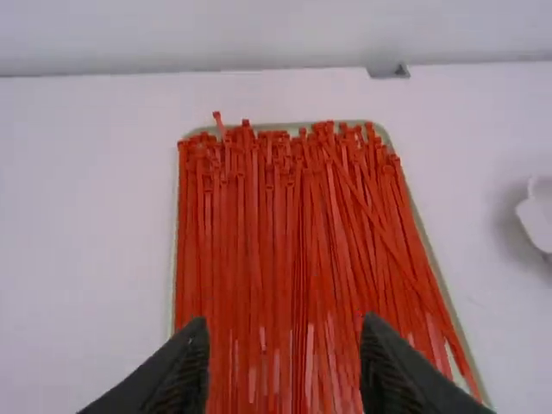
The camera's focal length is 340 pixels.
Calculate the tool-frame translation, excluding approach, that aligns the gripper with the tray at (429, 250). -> Right: 15.2 cm; down: 12.0 cm
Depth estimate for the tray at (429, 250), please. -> Approx. 35.1 cm
